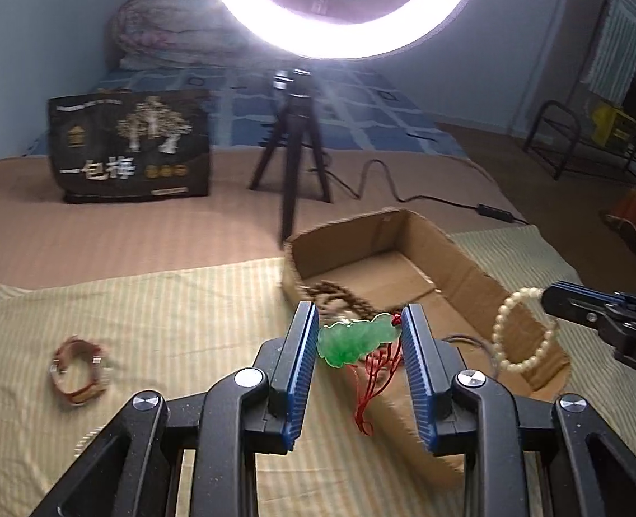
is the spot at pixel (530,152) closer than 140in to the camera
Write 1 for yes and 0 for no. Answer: 1
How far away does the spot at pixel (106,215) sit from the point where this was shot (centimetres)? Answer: 39.9cm
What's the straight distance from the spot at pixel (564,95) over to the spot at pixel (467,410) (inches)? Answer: 103.9in
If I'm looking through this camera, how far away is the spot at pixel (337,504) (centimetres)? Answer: 21.4cm
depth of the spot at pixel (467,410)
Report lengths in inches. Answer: 2.9in
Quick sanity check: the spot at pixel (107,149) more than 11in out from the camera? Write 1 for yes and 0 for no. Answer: 1
